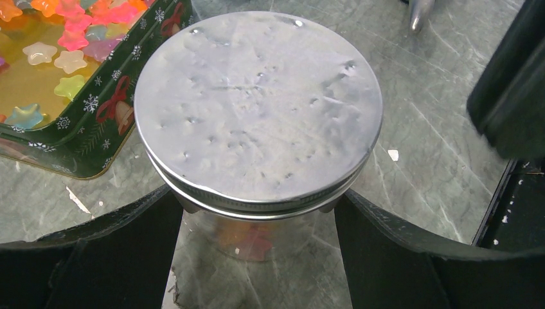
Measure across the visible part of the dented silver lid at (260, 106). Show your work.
Actual span ~ 7.9 cm
Endpoints: (135, 106), (382, 106)
Span in pixels = 382 - 135 = 247 px
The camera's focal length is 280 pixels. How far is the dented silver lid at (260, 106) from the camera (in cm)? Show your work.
Depth = focal length * actual span / span in pixels = 280 * 7.9 / 247 = 9.0 cm
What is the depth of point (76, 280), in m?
0.07
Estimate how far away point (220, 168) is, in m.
0.08
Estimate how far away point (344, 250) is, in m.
0.13
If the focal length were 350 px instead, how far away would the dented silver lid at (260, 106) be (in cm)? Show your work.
Depth = focal length * actual span / span in pixels = 350 * 7.9 / 247 = 11.2 cm
